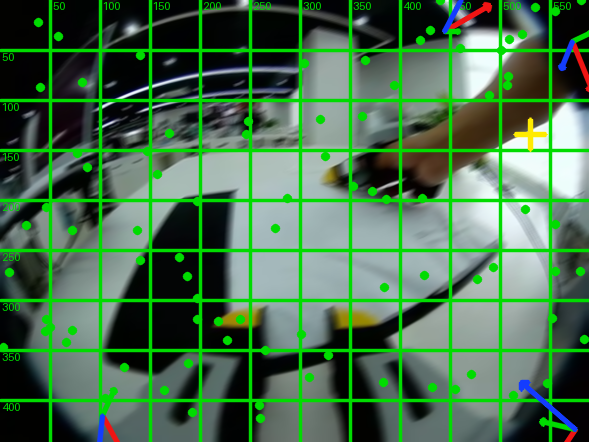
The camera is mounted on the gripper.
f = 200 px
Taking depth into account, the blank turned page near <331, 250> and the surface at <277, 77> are 6808 millimeters apart.
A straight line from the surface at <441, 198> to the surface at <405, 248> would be 278 millimeters long.
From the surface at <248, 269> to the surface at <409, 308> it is 135 millimeters.
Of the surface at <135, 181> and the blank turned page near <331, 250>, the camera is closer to the blank turned page near <331, 250>.
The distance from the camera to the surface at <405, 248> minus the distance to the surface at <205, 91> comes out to -4612 millimeters.
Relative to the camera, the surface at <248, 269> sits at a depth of 160 millimeters.
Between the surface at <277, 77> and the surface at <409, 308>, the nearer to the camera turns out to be the surface at <409, 308>.
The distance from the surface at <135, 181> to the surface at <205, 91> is 4970 millimeters.
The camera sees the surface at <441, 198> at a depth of 339 millimeters.
